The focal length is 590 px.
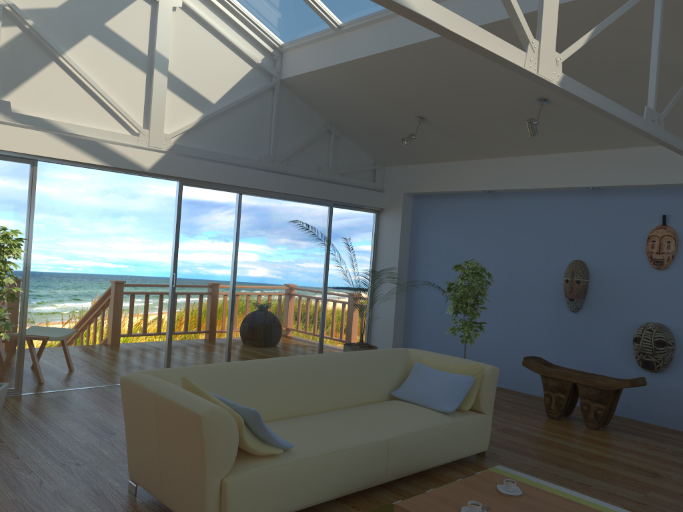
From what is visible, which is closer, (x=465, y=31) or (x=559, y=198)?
(x=465, y=31)

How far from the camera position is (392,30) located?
17.6 ft

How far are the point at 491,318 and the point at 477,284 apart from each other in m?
1.41

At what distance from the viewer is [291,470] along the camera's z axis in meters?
2.90

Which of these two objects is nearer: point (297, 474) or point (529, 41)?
point (529, 41)

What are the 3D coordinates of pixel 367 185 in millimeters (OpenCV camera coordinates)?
(339, -913, 7602)

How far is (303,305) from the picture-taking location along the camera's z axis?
7.00m

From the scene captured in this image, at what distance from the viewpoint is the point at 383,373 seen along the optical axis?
433 cm

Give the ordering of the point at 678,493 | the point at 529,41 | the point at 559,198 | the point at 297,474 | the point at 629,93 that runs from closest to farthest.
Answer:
1. the point at 529,41
2. the point at 297,474
3. the point at 678,493
4. the point at 629,93
5. the point at 559,198

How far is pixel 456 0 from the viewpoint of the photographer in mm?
4860

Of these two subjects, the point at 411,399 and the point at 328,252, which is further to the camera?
the point at 328,252

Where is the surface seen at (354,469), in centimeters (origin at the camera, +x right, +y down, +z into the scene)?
(7, 115, 319)

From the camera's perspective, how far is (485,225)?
6.88m

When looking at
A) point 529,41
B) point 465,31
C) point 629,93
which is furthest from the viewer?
point 629,93

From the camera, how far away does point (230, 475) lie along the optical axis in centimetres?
271

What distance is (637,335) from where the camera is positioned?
18.0 ft

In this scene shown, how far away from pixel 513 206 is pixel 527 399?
6.91 ft

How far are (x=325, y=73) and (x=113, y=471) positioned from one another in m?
4.29

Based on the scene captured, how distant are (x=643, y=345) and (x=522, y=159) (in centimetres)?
224

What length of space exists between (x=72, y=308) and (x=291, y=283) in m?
6.54

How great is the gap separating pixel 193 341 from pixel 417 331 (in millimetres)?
2904

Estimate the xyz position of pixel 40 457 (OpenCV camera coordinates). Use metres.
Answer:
(-1.84, 1.23, 3.61)

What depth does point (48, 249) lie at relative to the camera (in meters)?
11.2
